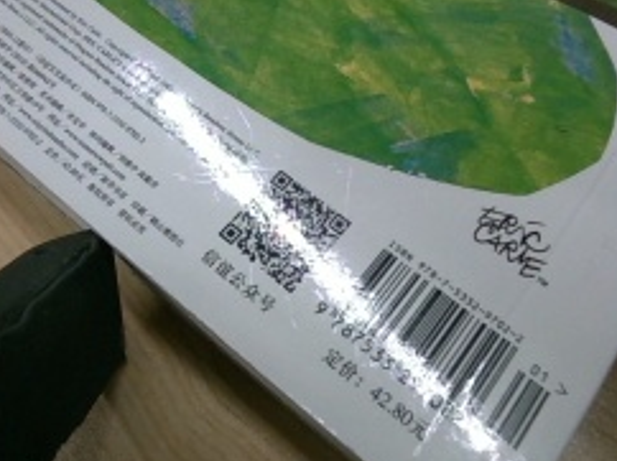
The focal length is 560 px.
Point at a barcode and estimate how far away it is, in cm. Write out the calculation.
Location: (467, 355)
Endpoints: (361, 279), (537, 413)
Size in pixels = √((537 − 361)² + (413 − 279)²) = 221 px
Real size ≈ 2.8 cm
Distance = focal length × real size ÷ size in pixels = 560 × 2.8 ÷ 221 = 7.1 cm
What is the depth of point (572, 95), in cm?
8.9
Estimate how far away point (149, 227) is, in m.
0.08
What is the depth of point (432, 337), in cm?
7.3
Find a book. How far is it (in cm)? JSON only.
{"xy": [381, 113], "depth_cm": 8.7}
